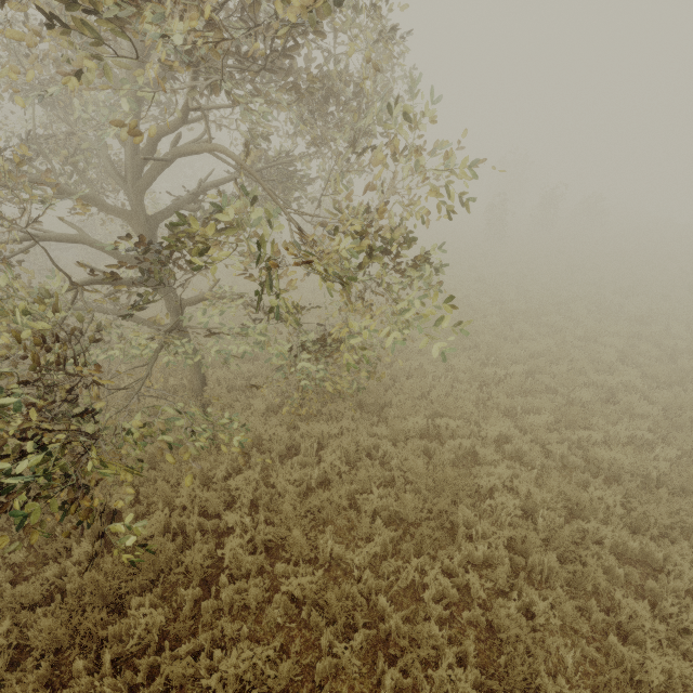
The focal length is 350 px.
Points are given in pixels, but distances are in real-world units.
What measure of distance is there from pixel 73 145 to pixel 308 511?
7.45m

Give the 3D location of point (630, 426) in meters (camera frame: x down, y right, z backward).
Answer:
(1.82, 6.50, -7.92)

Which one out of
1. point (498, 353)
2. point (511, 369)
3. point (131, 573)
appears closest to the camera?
point (131, 573)

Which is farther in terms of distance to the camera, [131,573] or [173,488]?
[173,488]

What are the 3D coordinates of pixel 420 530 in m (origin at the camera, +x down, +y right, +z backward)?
(2.90, 1.17, -5.48)

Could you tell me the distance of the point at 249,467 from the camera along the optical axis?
23.8 ft

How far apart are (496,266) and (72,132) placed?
1863 cm

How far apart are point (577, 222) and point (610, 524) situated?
33528 millimetres

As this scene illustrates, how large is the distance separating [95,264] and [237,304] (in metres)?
18.4

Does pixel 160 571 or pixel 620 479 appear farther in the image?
pixel 620 479

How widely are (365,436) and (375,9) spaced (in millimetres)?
6985

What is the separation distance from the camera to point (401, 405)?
8.26 m

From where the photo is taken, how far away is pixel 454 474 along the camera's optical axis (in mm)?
6344

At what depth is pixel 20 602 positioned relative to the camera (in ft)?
16.4

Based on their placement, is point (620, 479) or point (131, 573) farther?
point (620, 479)

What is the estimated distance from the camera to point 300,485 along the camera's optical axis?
6820 mm

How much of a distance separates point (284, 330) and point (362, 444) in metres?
5.82

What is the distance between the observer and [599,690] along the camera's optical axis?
13.6 ft

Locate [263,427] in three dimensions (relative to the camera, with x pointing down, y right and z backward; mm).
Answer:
(1839, -1888, -7898)

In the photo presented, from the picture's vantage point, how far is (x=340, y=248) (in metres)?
3.41

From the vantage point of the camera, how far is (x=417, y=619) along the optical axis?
16.0 feet

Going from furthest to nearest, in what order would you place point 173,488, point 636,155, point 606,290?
point 636,155, point 606,290, point 173,488

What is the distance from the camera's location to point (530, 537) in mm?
5426
